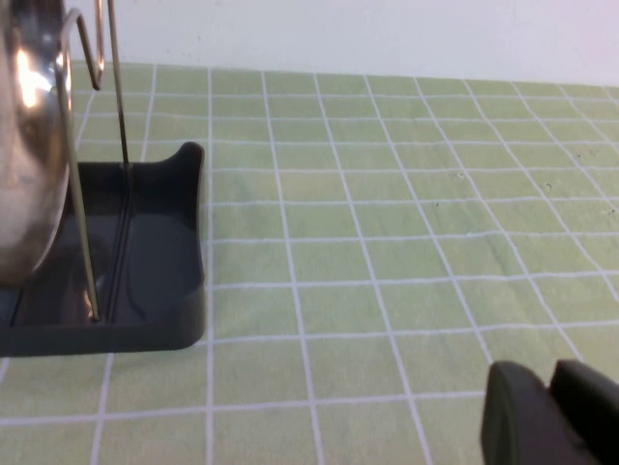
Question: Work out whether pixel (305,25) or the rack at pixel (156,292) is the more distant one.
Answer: I'd go with pixel (305,25).

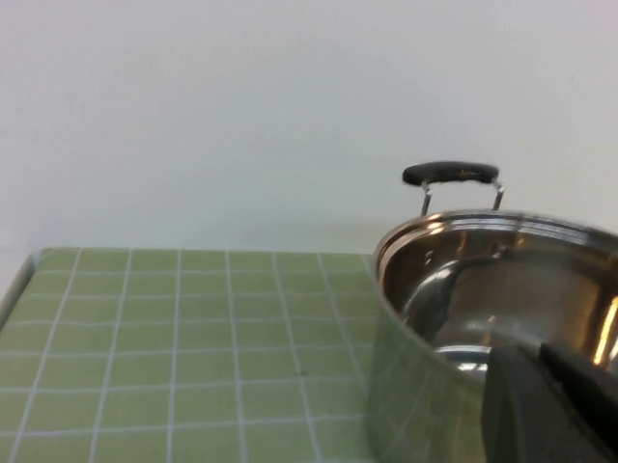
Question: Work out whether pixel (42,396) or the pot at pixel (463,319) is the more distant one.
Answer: I'd go with the pot at pixel (463,319).

